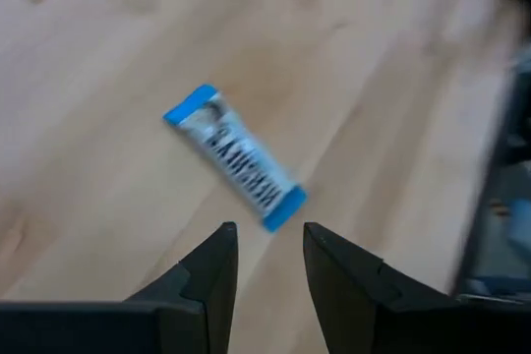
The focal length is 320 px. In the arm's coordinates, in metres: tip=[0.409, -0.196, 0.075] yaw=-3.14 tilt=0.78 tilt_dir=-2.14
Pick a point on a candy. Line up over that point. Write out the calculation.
Candy: pixel (232, 169)
Spot straight below the gripper: (201, 248)
Gap right in the image ≈ 0.013 m
Gap up in the image ≈ 0.042 m
Image right, in the arm's axes = (cos(yaw), sin(yaw)) = (cos(-3.14), sin(-3.14)) = (-1.000, -0.002)
Image up, in the arm's axes = (-sin(yaw), cos(yaw)) = (0.002, -1.000)
Move = gap right * image right + gap up * image up = 0.013 * (-1.000, -0.002) + 0.042 * (0.002, -1.000) = (-0.013, -0.042) m
Goal = tip + move = (0.409, -0.196) + (-0.013, -0.042) = (0.396, -0.238) m
Length of the move = sqrt((-0.013)^2 + (-0.042)^2) = 0.044 m
Lined up before moving (within 0.02 m)? 0.044 >= 0.02, so no
